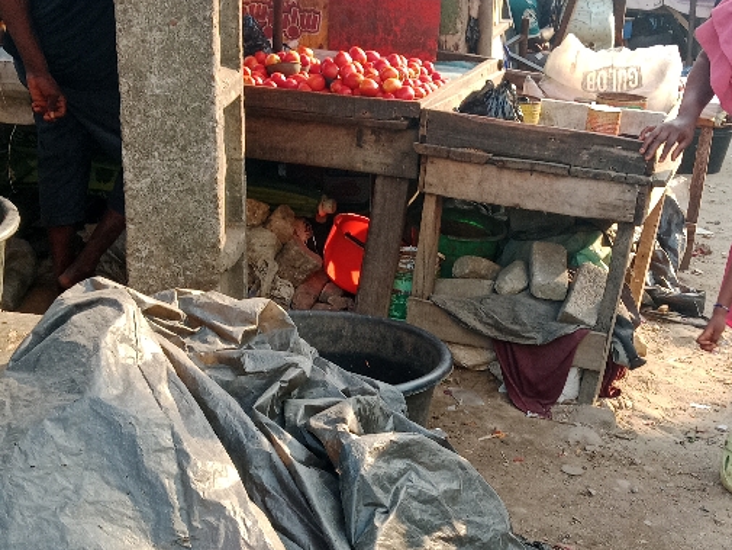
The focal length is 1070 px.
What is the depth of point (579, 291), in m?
4.973
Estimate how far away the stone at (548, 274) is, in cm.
506.6
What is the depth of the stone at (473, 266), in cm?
523.4
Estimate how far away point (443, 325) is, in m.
5.176
